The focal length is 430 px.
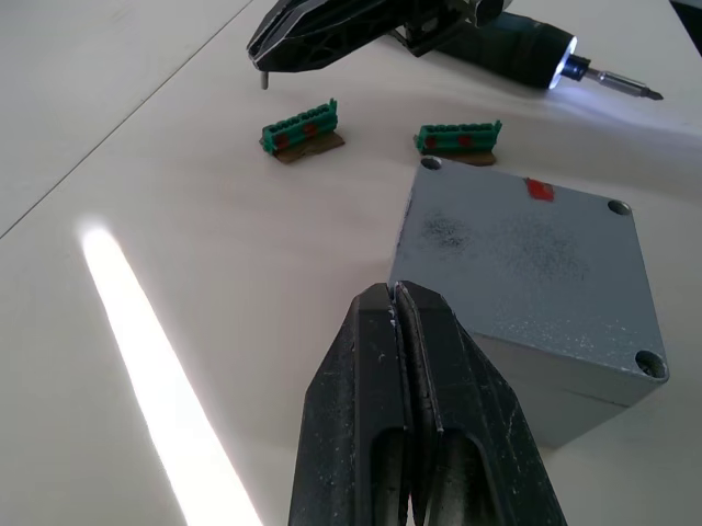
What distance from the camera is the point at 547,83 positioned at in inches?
11.26

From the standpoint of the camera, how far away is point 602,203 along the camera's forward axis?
14.5 centimetres

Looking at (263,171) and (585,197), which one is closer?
(585,197)

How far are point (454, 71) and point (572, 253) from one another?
0.719 feet

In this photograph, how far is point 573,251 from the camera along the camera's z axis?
12.9 centimetres

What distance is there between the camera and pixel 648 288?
12.2 cm

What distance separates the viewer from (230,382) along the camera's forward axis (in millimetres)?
151

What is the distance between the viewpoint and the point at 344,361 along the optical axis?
69 mm

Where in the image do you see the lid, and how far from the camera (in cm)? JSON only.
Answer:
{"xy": [527, 258], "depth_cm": 12.7}

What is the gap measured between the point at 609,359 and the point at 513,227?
0.047 m

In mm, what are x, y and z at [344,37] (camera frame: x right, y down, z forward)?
(-3, -104, 196)

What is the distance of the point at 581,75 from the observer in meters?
0.283

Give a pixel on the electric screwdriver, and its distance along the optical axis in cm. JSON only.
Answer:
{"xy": [527, 49], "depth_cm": 27.8}

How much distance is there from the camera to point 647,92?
11.67 inches

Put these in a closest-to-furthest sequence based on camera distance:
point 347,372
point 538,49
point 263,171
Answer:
1. point 347,372
2. point 263,171
3. point 538,49

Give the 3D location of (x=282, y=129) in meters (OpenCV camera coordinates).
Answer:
(-0.036, -0.068, 0.220)

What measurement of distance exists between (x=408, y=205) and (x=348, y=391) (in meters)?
0.086

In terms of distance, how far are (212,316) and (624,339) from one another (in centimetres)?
13.7
